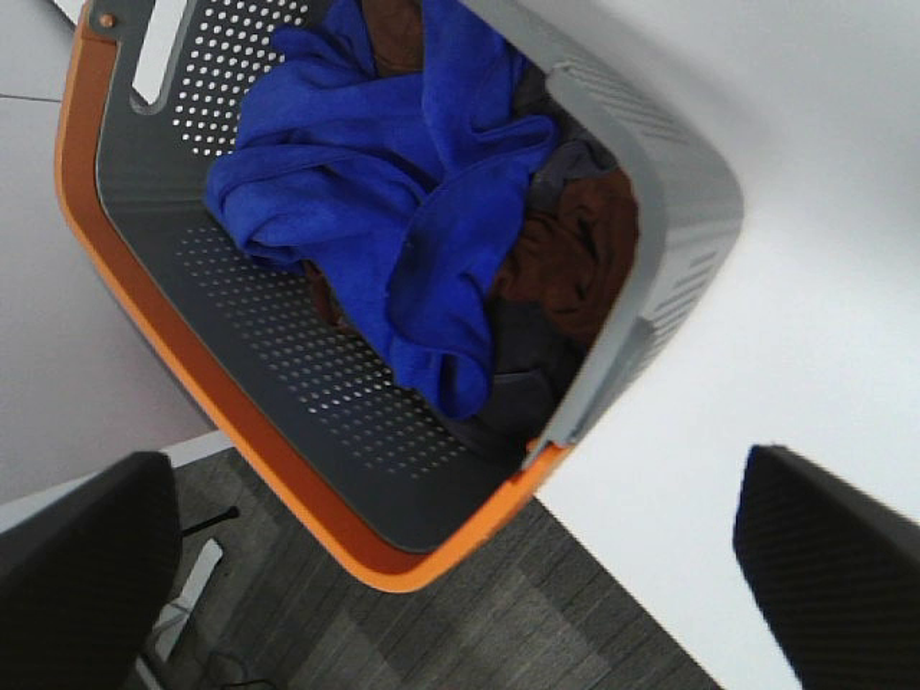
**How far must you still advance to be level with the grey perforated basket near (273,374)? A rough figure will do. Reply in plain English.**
Along the gripper's pointing direction, the grey perforated basket near (273,374) lies ahead of the fingertips by 313 mm.

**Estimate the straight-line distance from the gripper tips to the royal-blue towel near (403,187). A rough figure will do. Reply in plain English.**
The distance from the fingertips to the royal-blue towel near (403,187) is 366 mm.

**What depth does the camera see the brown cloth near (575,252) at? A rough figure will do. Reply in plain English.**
The brown cloth near (575,252) is at a depth of 429 mm.

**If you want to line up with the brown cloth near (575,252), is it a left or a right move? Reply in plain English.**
The side of the gripper that the brown cloth near (575,252) is on is the right.

